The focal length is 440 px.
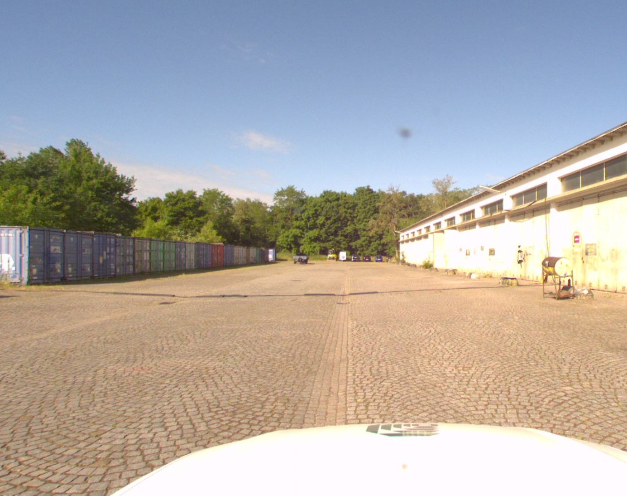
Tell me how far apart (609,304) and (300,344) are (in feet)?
29.8

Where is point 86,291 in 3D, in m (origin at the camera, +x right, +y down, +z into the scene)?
(-8.85, 1.77, 19.89)

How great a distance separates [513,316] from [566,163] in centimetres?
1096

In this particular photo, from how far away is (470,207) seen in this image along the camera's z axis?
3224cm

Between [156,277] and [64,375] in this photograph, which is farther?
[156,277]

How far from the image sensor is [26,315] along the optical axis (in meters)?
12.8

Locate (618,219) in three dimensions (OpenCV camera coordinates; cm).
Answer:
(1074, -101, 1373)

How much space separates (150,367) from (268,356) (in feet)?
5.15

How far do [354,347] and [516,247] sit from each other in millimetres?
19221

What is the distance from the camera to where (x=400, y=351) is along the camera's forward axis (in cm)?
703

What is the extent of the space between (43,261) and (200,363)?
766 inches

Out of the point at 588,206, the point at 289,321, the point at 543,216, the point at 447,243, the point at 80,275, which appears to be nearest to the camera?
the point at 289,321

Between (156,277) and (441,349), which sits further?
(156,277)

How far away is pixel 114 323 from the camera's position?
11.1 meters

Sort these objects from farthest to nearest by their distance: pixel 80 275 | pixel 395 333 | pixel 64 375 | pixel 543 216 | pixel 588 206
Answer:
pixel 80 275, pixel 543 216, pixel 588 206, pixel 395 333, pixel 64 375

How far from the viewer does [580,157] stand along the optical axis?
16031 mm

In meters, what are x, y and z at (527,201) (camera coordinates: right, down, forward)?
(12.84, -2.78, 24.31)

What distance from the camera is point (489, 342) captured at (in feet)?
23.1

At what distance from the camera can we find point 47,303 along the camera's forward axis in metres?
15.3

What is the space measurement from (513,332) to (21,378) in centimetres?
749

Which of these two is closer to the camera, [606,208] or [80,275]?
[606,208]

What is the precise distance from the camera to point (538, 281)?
20250mm

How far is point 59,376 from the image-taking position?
6.15m
